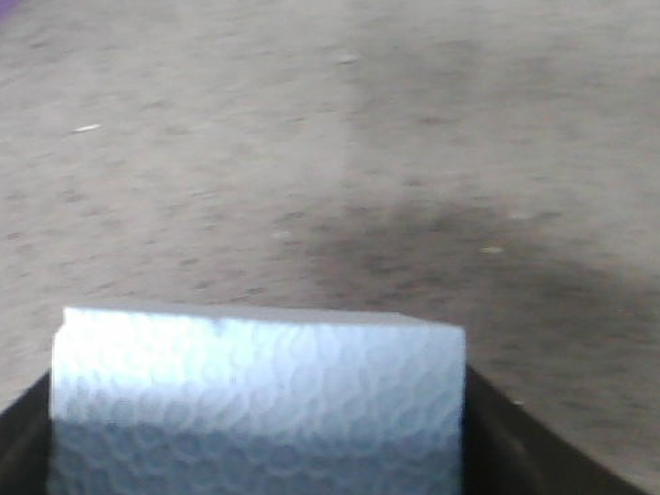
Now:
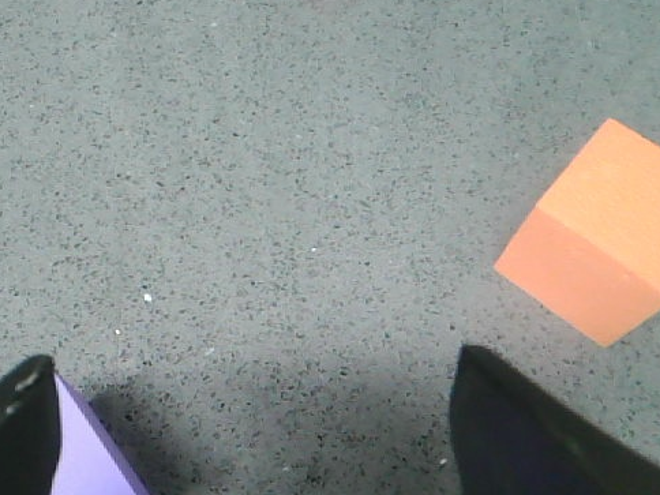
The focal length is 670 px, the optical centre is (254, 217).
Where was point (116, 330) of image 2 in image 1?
out of view
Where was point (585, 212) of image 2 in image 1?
out of view
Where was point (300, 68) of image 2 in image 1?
out of view
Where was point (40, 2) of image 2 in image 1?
[352, 178]
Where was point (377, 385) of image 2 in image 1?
out of view
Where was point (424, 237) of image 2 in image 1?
out of view
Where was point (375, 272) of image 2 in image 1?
out of view
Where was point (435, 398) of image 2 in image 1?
out of view
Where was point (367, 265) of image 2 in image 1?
out of view
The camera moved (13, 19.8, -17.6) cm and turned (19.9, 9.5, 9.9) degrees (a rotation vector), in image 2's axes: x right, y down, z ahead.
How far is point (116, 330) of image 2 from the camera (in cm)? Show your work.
Same point in image 1: out of view, so can't triangulate
Depth: about 31.2 cm
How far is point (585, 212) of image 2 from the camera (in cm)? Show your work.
Same point in image 1: out of view, so can't triangulate
Depth: about 27.0 cm
